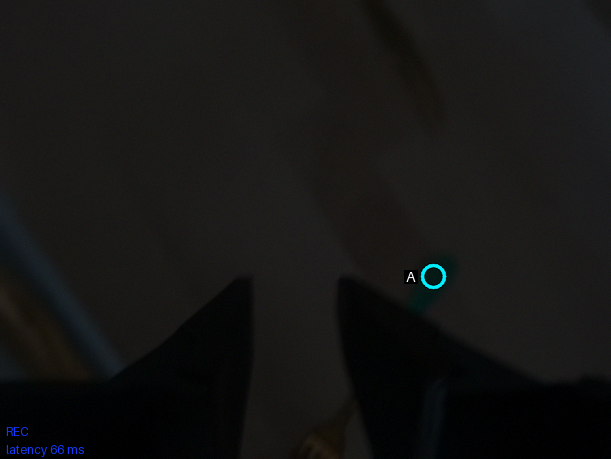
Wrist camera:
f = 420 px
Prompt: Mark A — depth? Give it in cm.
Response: 25.6 cm

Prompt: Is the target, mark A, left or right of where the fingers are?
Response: right

